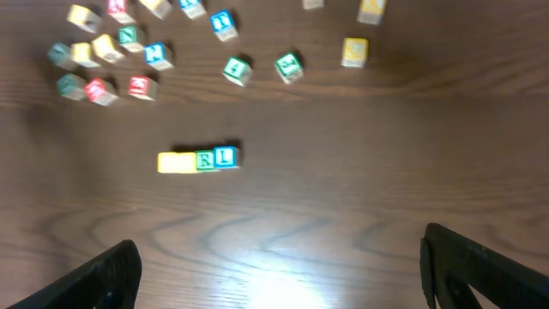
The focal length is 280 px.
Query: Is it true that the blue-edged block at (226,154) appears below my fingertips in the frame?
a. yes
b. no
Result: b
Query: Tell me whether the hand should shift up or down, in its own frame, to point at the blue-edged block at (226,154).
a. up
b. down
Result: b
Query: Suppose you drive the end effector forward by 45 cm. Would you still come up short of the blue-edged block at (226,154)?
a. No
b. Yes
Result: a
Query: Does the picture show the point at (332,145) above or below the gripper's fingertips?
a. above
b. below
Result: a
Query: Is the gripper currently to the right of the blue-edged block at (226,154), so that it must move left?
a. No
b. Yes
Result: b
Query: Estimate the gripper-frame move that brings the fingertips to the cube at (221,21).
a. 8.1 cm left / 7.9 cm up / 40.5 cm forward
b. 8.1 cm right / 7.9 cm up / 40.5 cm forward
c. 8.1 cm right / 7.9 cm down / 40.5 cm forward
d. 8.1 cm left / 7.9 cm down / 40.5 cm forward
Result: a
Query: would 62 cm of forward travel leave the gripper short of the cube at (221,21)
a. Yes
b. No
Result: b
